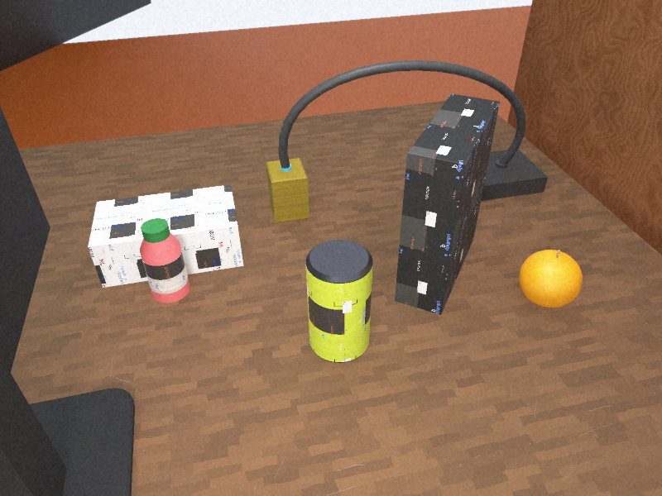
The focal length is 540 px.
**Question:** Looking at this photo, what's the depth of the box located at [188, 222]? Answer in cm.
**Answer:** 67.3 cm

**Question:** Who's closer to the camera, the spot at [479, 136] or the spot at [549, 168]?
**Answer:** the spot at [479, 136]

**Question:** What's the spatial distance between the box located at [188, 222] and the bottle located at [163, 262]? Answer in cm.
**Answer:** 7.4 cm

